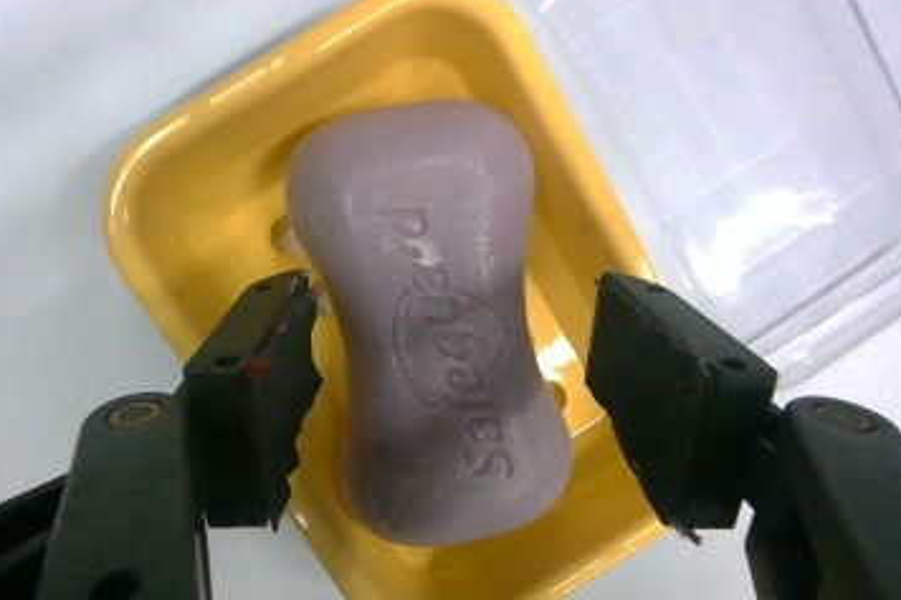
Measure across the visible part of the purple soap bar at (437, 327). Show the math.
Actual size ≈ 8.6 cm
Opposite edges: (394, 107), (479, 537)
Apparent size = √((479 − 394)² + (537 − 107)²) = 438 px
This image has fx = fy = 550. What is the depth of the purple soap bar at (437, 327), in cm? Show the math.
Distance from the camera = focal length × actual size ÷ apparent size = 550 × 8.6 ÷ 438 = 10.8 cm
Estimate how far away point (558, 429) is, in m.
0.10
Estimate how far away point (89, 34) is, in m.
0.13
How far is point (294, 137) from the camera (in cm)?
12.2
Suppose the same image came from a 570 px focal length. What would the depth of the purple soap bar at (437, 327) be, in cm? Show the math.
Distance from the camera = focal length × actual size ÷ apparent size = 570 × 8.6 ÷ 438 = 11.2 cm
